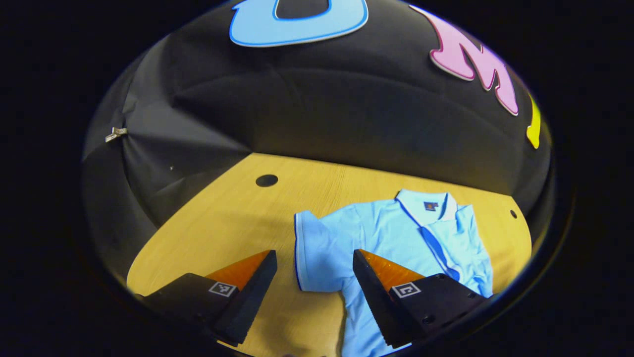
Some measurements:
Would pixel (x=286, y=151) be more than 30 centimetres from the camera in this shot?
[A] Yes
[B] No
[A]

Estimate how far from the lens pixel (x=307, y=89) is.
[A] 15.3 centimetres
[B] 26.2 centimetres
[B]

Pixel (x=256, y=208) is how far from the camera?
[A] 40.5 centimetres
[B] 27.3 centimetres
[B]

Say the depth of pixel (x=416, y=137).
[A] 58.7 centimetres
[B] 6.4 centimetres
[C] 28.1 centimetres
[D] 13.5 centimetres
[C]

